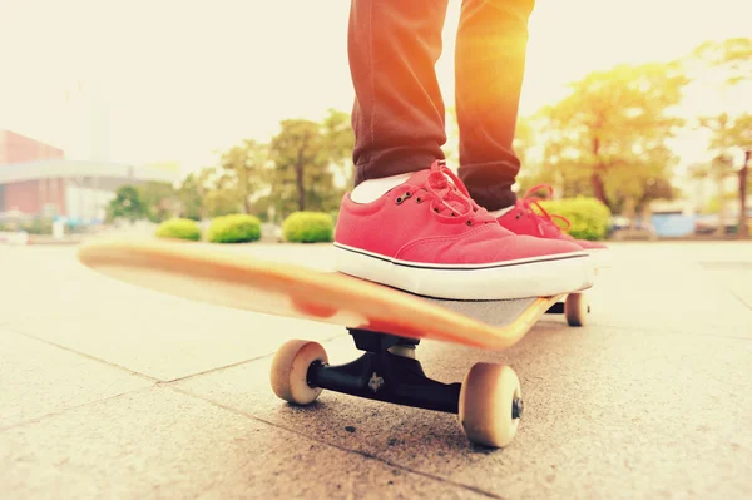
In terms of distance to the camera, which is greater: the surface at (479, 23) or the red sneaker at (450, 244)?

the surface at (479, 23)

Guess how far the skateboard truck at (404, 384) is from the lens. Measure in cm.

roughly 48.2cm

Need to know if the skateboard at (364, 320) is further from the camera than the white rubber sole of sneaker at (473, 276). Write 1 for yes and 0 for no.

0

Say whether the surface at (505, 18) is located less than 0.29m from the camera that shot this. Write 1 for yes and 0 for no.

0

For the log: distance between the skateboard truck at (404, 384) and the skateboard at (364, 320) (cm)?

roughly 9.8cm

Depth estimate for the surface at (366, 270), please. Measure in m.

roughly 0.523m

